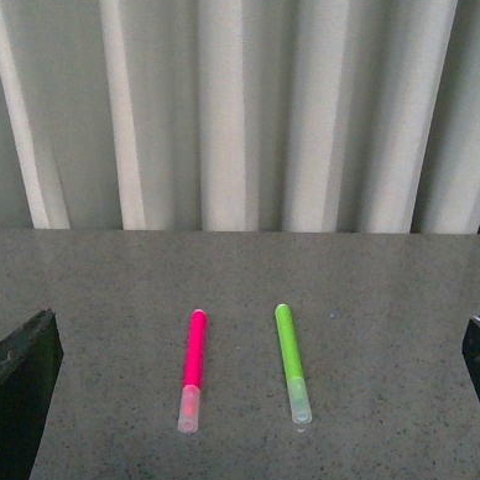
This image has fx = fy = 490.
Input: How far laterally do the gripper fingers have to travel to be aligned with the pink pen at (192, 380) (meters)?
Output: Roughly 0.026 m left for the pink pen at (192, 380).
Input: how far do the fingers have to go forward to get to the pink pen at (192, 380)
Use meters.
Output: Around 0.215 m to go.
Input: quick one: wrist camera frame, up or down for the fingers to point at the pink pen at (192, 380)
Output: Looks like down.
